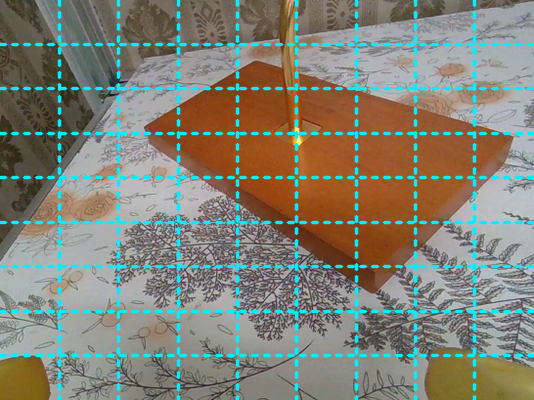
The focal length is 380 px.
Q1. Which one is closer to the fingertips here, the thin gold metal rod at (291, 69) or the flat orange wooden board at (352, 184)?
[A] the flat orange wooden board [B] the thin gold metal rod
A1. A

